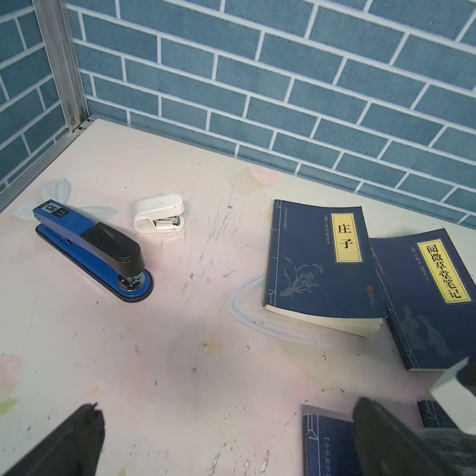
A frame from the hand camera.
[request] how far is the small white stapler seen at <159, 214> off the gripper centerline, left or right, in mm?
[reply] Left: 85 mm.
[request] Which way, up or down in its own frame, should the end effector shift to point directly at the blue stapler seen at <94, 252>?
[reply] Down.
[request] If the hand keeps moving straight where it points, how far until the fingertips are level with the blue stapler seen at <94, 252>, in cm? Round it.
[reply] ~18 cm.
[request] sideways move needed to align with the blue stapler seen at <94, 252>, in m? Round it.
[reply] Left: 0.13 m.
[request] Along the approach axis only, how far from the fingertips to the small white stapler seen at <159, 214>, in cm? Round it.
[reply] ~25 cm.
